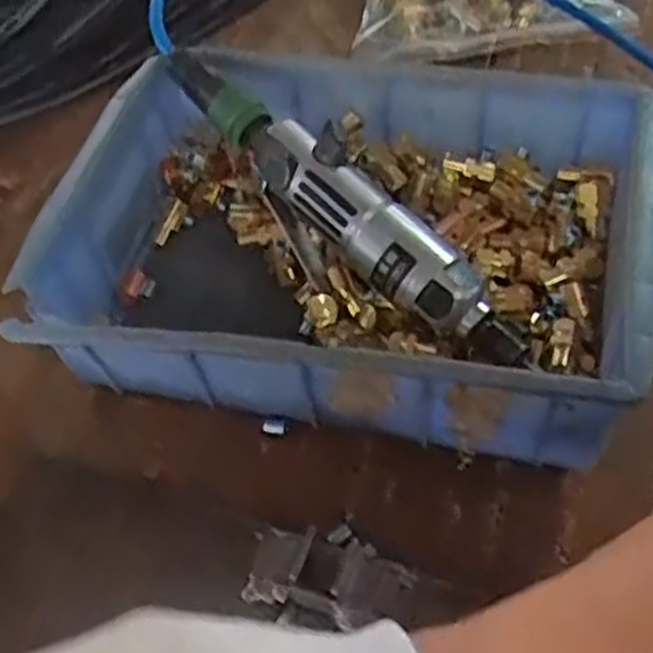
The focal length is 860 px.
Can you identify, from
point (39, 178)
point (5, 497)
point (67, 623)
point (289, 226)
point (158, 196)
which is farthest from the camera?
point (39, 178)

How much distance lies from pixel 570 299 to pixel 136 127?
0.857ft

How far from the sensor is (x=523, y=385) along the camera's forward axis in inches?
13.94

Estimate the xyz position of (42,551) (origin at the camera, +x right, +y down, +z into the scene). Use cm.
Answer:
(-13.2, 10.5, 40.0)

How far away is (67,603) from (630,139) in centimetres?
36.2

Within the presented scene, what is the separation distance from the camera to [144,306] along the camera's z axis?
0.479 meters

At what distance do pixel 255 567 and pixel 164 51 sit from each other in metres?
0.297

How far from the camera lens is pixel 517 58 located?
61.4cm

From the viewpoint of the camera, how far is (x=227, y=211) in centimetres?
52.0

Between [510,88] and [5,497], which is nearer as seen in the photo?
[5,497]

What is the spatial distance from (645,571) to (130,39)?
21.06 inches

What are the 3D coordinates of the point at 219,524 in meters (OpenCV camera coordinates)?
(-0.049, 0.091, 0.397)

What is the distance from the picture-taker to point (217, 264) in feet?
1.628

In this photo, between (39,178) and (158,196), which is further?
(39,178)

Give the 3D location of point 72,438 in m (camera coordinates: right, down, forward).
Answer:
(-0.132, 0.058, 0.447)

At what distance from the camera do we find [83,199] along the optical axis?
1.486 ft

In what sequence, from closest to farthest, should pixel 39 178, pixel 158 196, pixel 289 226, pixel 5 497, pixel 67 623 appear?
pixel 67 623 → pixel 5 497 → pixel 289 226 → pixel 158 196 → pixel 39 178

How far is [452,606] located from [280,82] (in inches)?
12.02

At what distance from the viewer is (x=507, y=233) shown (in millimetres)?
486

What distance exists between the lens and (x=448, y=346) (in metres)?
0.429

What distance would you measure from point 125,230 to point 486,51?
0.283 metres

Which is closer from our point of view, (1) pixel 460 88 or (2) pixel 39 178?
(1) pixel 460 88

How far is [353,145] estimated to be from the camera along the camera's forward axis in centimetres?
51.0
